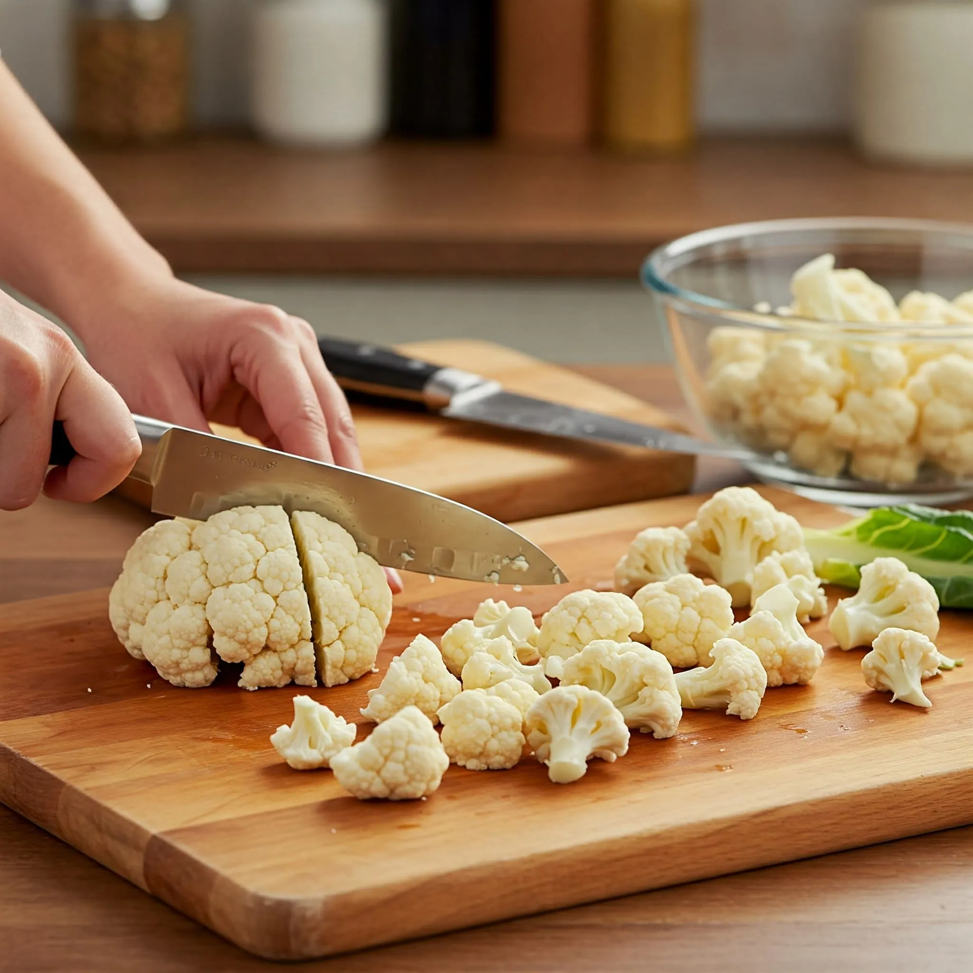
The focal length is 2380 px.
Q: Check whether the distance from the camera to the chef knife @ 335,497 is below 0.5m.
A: No.
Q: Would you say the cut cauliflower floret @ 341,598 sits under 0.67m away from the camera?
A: No.
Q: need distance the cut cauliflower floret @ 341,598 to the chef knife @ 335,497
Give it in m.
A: 0.06m.
